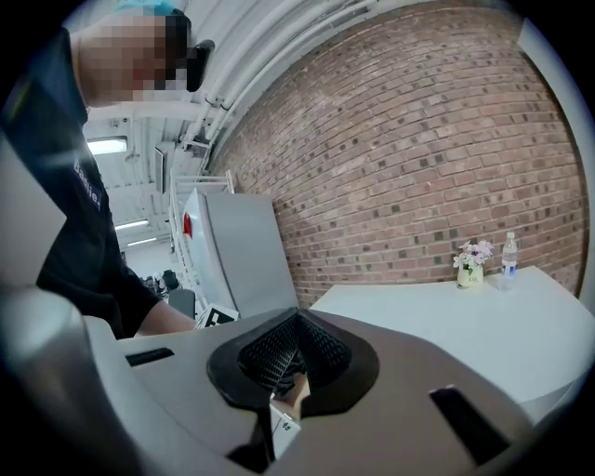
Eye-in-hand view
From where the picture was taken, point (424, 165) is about 0.49 metres away.
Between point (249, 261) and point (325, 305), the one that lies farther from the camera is point (249, 261).
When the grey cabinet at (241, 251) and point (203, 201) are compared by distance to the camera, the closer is point (203, 201).
